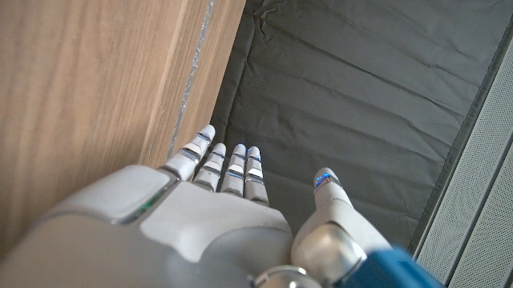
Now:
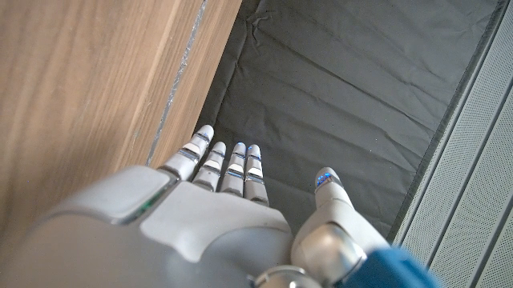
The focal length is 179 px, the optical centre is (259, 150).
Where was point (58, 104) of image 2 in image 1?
[67, 124]
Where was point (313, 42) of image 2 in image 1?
[326, 31]
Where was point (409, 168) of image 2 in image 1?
[437, 158]
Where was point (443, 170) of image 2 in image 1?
[470, 159]
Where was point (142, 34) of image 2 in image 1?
[151, 38]
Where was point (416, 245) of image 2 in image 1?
[442, 239]
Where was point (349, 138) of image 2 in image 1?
[369, 130]
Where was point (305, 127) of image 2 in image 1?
[321, 122]
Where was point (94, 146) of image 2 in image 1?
[110, 163]
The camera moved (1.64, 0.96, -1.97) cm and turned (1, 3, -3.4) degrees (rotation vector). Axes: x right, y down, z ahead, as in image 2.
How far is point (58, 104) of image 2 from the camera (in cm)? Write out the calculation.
Match in image 1: (67, 124)
Lens distortion: small
Without the rotation = (67, 124) rotated by (-1, -3, 3.4) degrees = (48, 113)
Shift in x = 48 − 58 = -10 px
Pixels from centre = 48 − 259 = -211 px
Depth = (focal length × move right − pixels from centre × move ahead) / shift = (179 × 1.64 − (-211) × (-1.97)) / (-10) = (293.56 − 415.67) / (-10) = -122.11 / (-10) = 12.2 cm
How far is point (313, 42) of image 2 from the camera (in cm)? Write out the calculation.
Match in image 1: (326, 31)
Lens distortion: small, but non-square pixels can throw off triangulation
Depth ≈ 57.7 cm
